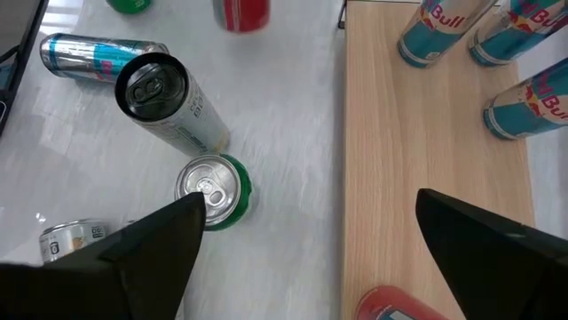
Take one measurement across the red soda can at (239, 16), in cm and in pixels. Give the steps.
Real span ≈ 6.3 cm
Edge pixels: (215, 16), (269, 16)
Span in pixels = 269 - 215 = 54 px
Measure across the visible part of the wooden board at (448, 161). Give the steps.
Real span ≈ 19.8 cm
Edge pixels: (346, 160), (527, 163)
Span in pixels = √((527 - 346)² + (163 - 160)²) = 181 px
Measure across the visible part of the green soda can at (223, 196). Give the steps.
Real span ≈ 6.1 cm
Edge pixels: (189, 162), (242, 215)
Span in pixels = √((242 - 189)² + (215 - 162)²) = 75 px
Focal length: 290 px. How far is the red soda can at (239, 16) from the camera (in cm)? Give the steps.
Distance = focal length · real span / span in pixels = 290 · 6.3 / 54 = 33.8 cm
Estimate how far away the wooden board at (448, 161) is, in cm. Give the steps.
Distance = focal length · real span / span in pixels = 290 · 19.8 / 181 = 31.7 cm
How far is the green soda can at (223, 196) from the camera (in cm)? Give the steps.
Distance = focal length · real span / span in pixels = 290 · 6.1 / 75 = 23.6 cm
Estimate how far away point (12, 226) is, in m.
0.341
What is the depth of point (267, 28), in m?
0.392
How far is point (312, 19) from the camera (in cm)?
39.4
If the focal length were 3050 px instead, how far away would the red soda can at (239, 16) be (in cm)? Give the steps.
Distance = focal length · real span / span in pixels = 3050 · 6.3 / 54 = 355.8 cm
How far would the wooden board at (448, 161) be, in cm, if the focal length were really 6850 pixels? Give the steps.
Distance = focal length · real span / span in pixels = 6850 · 19.8 / 181 = 749.3 cm
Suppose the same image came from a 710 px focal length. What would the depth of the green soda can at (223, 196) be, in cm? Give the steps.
Distance = focal length · real span / span in pixels = 710 · 6.1 / 75 = 57.7 cm
